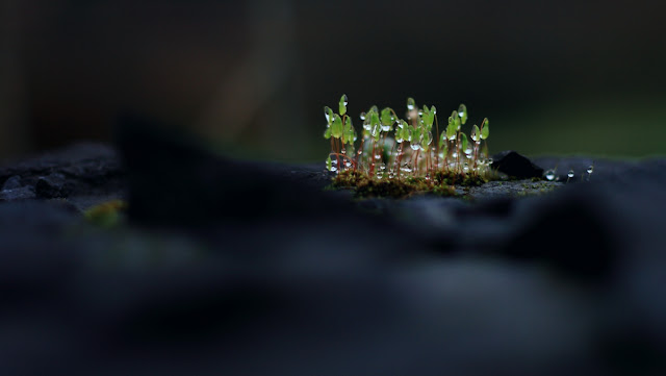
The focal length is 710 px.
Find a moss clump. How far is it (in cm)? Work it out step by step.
Location: (405, 151)
Edge pixels: (332, 147), (490, 159)
Span in the image = √((490 - 332)² + (159 - 147)²) = 158 px
Real span ≈ 2.2 cm
Depth = focal length × real span / span in the image = 710 × 2.2 / 158 = 9.9 cm
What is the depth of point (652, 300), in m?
0.058
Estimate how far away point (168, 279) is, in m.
0.059
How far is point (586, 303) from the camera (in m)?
0.057
